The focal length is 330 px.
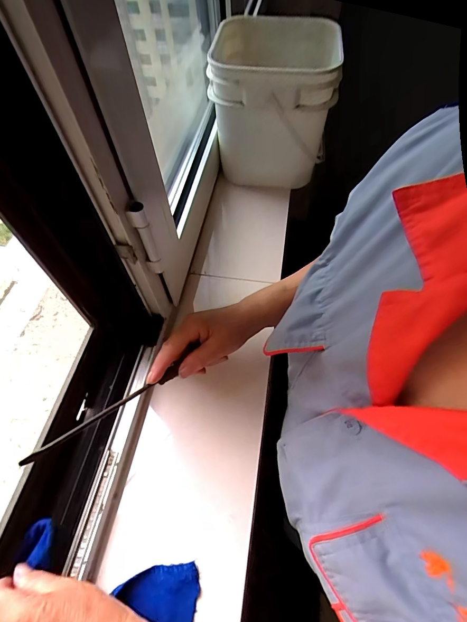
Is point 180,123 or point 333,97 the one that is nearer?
point 333,97

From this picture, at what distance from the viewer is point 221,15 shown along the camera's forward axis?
59.9cm

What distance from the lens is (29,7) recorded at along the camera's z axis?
18.7 centimetres

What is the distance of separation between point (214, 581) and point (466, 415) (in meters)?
0.292

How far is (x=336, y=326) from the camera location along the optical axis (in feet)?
0.921

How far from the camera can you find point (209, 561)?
1.094ft

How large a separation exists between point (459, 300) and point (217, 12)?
0.684 m

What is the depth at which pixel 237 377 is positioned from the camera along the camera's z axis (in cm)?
44.5

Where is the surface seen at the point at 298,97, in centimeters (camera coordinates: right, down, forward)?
(9.5, -31.3, 48.9)

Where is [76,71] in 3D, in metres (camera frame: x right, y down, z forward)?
(-0.110, -0.168, 0.234)

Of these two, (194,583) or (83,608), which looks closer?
(83,608)

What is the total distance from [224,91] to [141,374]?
16.84 inches

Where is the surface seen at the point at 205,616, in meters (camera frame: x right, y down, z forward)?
(-0.026, 0.286, 0.312)

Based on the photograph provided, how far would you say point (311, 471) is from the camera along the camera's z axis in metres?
0.290

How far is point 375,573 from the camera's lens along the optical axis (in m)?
0.198

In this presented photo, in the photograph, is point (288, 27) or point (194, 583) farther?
point (288, 27)

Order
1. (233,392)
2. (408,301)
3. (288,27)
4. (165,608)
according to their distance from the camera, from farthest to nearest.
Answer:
(288,27) > (233,392) > (165,608) > (408,301)

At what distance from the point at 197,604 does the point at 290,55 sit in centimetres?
79.2

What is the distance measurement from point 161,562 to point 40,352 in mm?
329

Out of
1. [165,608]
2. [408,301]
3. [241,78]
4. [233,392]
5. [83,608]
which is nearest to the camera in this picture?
[408,301]

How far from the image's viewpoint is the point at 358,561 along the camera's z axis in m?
0.203

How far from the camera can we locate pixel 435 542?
0.599 ft

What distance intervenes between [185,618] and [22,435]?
28.0 cm
